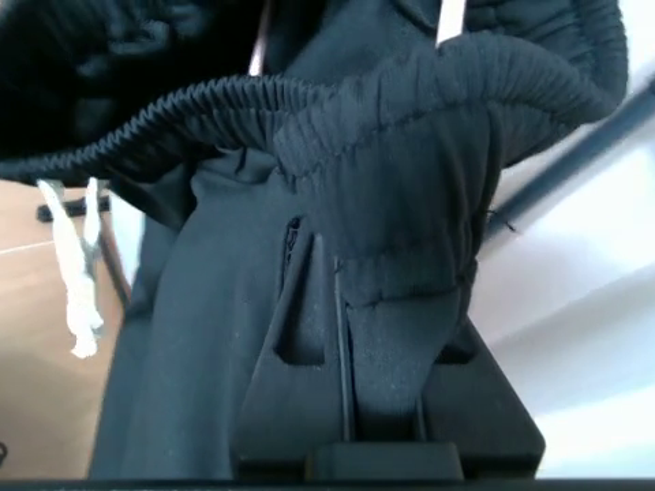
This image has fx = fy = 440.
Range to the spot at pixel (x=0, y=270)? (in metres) 1.028 m
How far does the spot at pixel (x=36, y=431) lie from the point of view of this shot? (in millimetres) 912 mm
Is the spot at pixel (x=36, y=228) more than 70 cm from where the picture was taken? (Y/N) Y
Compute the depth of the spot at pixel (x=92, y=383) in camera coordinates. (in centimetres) 100.3 cm
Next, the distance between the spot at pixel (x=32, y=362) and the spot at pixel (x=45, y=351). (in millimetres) 34 mm
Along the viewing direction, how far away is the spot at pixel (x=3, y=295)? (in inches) 39.7 in
